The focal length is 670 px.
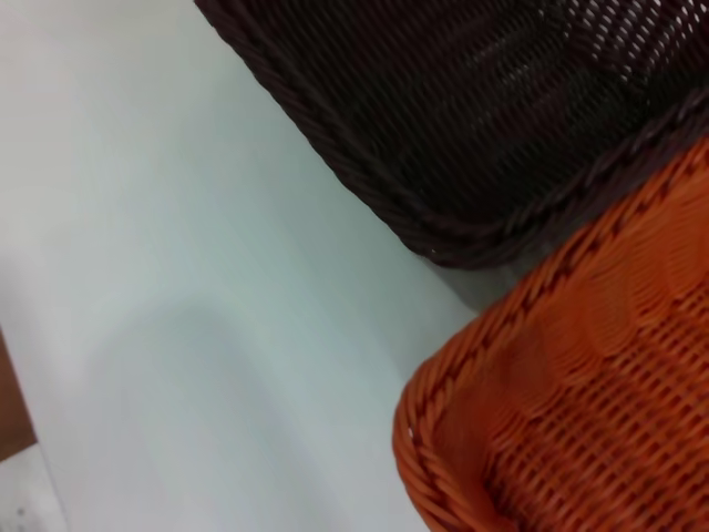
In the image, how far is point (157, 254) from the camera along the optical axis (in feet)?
1.18

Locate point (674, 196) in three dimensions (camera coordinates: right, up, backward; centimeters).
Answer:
(12.2, 2.8, -26.4)

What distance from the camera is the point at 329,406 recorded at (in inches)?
12.77

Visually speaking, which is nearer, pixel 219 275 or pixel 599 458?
pixel 599 458

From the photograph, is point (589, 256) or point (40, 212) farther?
point (40, 212)

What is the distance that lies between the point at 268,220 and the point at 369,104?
8.9cm

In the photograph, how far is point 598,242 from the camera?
0.26 meters

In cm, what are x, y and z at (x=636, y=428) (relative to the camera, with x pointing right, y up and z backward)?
(11.9, -7.0, -29.4)

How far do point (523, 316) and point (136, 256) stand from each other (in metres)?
0.21

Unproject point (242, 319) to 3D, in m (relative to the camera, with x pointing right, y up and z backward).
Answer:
(-0.061, -0.027, -0.343)

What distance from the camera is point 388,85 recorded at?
1.277ft

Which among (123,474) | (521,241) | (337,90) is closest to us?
(521,241)

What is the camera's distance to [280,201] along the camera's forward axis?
369mm

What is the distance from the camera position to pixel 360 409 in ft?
1.06

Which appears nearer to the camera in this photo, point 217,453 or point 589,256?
point 589,256

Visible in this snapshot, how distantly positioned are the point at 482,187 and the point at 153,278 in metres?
0.18

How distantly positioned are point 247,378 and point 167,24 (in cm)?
23.2

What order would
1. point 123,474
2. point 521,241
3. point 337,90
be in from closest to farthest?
point 521,241, point 123,474, point 337,90

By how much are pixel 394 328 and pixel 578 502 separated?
0.375 ft

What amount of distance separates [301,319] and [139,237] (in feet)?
0.33

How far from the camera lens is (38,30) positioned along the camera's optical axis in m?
0.42

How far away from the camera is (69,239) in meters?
0.37

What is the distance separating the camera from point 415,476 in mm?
215
